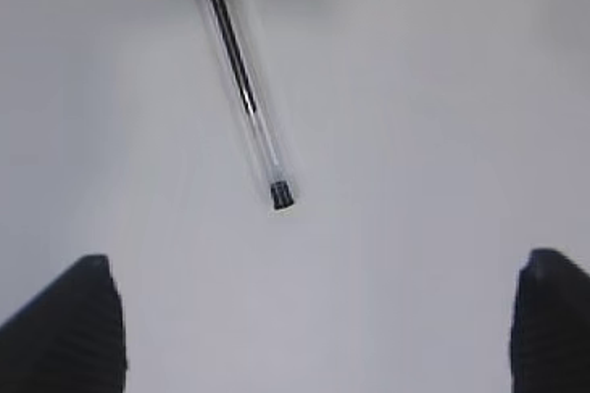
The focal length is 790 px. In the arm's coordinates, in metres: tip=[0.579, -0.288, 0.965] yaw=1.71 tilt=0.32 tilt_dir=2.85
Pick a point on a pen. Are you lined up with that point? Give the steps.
Pen: pixel (220, 0)
Where the gripper would land: (239, 115)
Gap right in the image ≈ -0.006 m
Gap up in the image ≈ 0.042 m
Image right, in the arm's axes = (cos(yaw), sin(yaw)) = (cos(1.71), sin(1.71)) = (-0.139, 0.990)
Image up, in the arm's axes = (-sin(yaw), cos(yaw)) = (-0.990, -0.139)
Move = gap right * image right + gap up * image up = -0.006 * (-0.139, 0.990) + 0.042 * (-0.990, -0.139) = (-0.041, -0.012) m
Target = tip + move = (0.579, -0.288) + (-0.041, -0.012) = (0.538, -0.300) m
Distance to move = sqrt((-0.041)^2 + (-0.012)^2) = 0.043 m
Lined up (within 0.02 m)? 0.043 >= 0.02, so no
